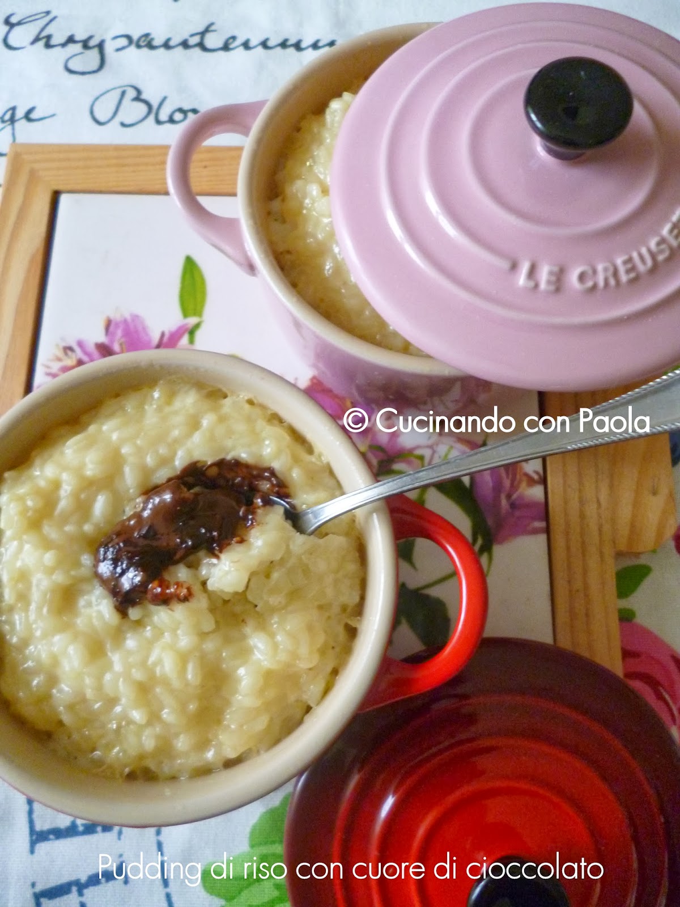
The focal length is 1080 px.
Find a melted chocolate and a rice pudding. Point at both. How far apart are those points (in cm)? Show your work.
Melted chocolate: pixel (181, 528), depth ≈ 23.9 cm
Rice pudding: pixel (317, 231), depth ≈ 28.8 cm
Gap across the image ≈ 8.1 cm
Depth gap = 28.8 - 23.9 = 4.9 cm
Straight-line distance = √(gap across the image² + depth gap²) = √(8.1² + 4.9²) = 9.5 cm
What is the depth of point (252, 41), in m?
0.374
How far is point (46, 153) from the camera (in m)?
0.333
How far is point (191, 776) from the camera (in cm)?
24.1
